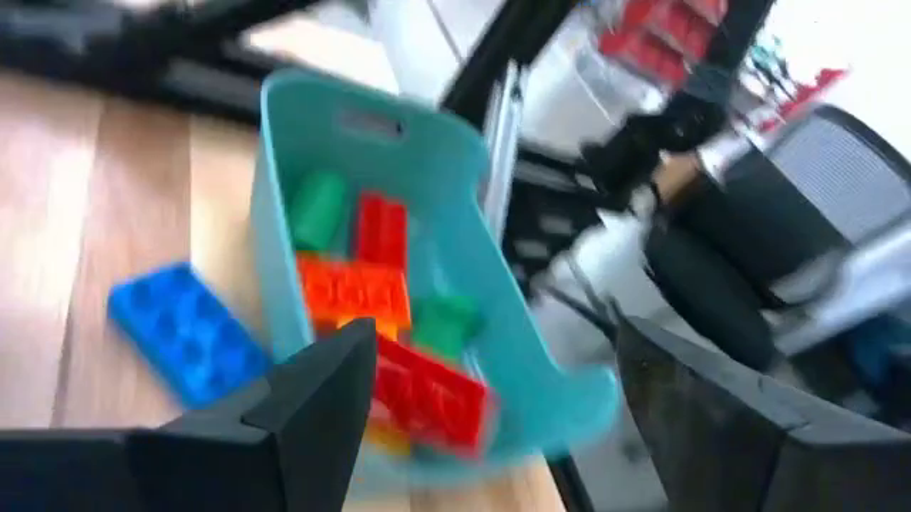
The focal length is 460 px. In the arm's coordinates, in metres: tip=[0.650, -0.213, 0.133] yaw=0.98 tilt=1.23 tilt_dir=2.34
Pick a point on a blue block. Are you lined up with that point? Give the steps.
Blue block: pixel (182, 330)
Going straight down, the gripper lands: below the image
Error right in the image ≈ -0.077 m
Error up in the image ≈ 0.052 m
Image right, in the arm's axes = (cos(yaw), sin(yaw)) = (cos(0.98), sin(0.98)) = (0.557, 0.830)
Image up, in the arm's axes = (-sin(yaw), cos(yaw)) = (-0.830, 0.557)
Move = error right * image right + error up * image up = -0.077 * (0.557, 0.830) + 0.052 * (-0.830, 0.557) = (-0.086, -0.035) m
Goal = tip + move = (0.650, -0.213) + (-0.086, -0.035) = (0.564, -0.248) m
Distance to move = sqrt((-0.086)^2 + (-0.035)^2) = 0.093 m
Lined up (within 0.02 m)? 0.093 >= 0.02, so no
